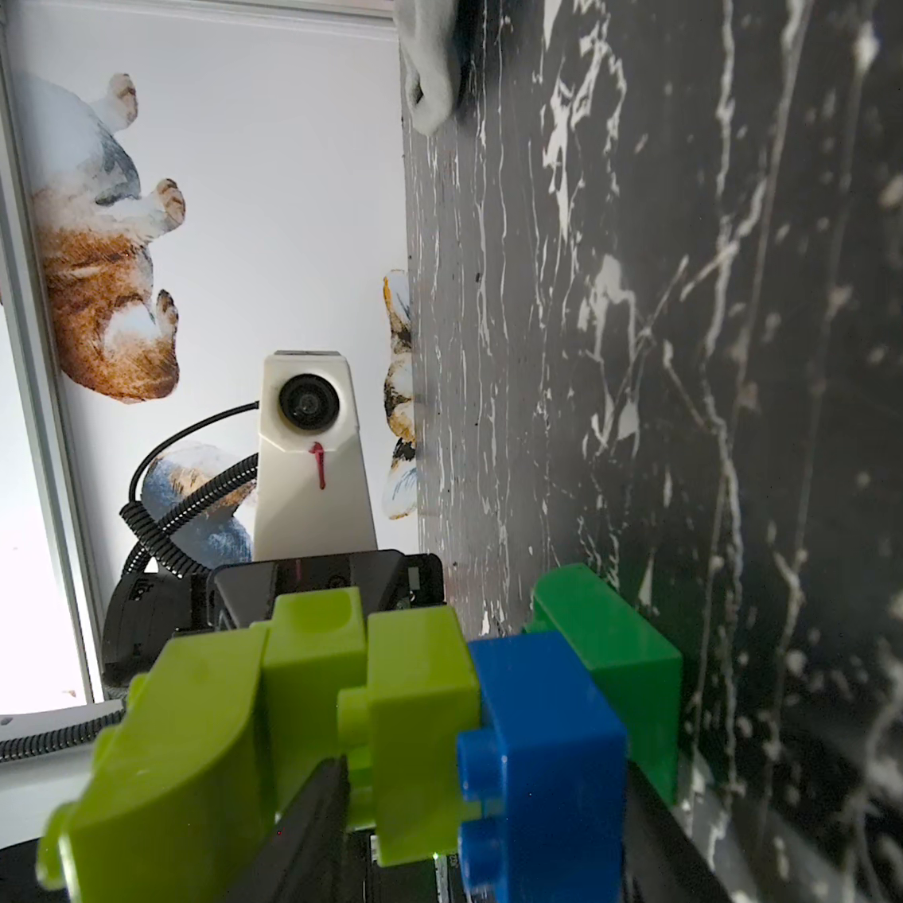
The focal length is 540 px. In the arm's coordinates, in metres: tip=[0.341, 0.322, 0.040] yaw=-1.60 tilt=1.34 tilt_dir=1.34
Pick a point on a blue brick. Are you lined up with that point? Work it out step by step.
Blue brick: pixel (535, 774)
Spot straight below the gripper: (487, 785)
Error right in the image ≈ 0.018 m
Error up in the image ≈ 0.017 m
Image right, in the arm's axes = (cos(yaw), sin(yaw)) = (cos(-1.60), sin(-1.60)) = (-0.029, -1.000)
Image up, in the arm's axes = (-sin(yaw), cos(yaw)) = (1.000, -0.029)
Move = error right * image right + error up * image up = 0.018 * (-0.029, -1.000) + 0.017 * (1.000, -0.029) = (0.016, -0.018) m
Target = tip + move = (0.341, 0.322) + (0.016, -0.018) = (0.357, 0.304) m
Length of the move = sqrt(0.016^2 + (-0.018)^2) = 0.024 m
Lined up (within 0.02 m)? 0.024 >= 0.02, so no
